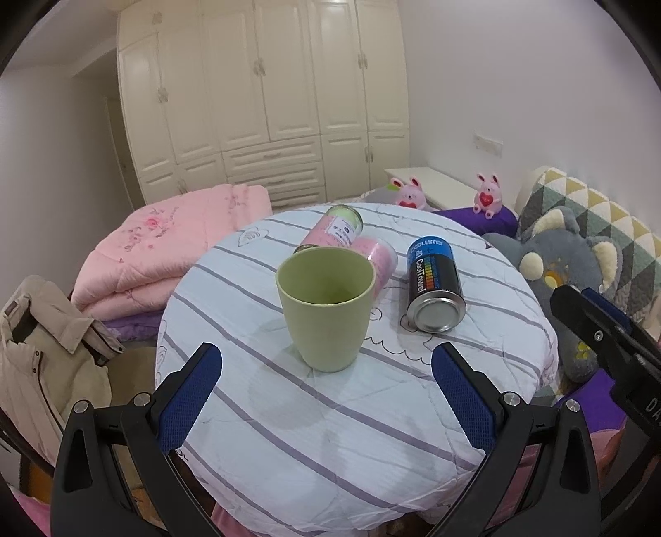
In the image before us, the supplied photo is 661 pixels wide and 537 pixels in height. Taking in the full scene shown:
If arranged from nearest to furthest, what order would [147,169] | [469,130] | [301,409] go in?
[301,409]
[469,130]
[147,169]

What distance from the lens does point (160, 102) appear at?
1.356m

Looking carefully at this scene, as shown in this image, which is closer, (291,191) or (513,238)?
(513,238)

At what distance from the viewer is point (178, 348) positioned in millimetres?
270

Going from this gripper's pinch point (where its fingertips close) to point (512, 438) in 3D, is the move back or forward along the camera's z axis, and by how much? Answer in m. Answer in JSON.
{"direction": "back", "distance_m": 0.086}

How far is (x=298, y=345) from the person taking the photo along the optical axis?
0.224 metres

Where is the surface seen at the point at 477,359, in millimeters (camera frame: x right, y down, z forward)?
(161, 93, 223)

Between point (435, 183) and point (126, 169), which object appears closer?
point (435, 183)

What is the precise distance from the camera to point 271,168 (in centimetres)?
192.1

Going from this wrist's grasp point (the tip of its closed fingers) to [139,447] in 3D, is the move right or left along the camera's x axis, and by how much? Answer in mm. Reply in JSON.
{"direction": "left", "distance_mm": 49}

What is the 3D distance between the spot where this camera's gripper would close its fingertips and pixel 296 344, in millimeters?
103

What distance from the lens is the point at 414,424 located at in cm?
18.1

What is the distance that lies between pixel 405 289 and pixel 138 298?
95.1 centimetres

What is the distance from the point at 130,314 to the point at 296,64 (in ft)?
6.419

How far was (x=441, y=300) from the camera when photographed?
233mm

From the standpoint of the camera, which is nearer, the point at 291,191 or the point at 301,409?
the point at 301,409

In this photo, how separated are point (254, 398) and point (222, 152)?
79.40 inches

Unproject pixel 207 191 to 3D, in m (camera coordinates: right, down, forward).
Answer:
(-0.723, -0.491, 1.391)

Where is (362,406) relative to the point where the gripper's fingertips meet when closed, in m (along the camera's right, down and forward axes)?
(0.033, 0.085, 0.073)

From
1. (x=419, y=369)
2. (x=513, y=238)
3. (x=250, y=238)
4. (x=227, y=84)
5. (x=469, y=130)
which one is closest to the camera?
(x=419, y=369)

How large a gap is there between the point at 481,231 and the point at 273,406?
0.872m

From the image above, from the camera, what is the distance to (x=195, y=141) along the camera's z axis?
1.640 m

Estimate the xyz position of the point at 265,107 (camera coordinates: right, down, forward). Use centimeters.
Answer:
(-45.5, -126.4, 162.4)

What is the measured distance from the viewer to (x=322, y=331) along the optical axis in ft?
0.624

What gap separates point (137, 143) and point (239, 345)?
2223 millimetres

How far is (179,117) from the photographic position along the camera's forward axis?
1.486m

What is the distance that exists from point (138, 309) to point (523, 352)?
1.131 metres
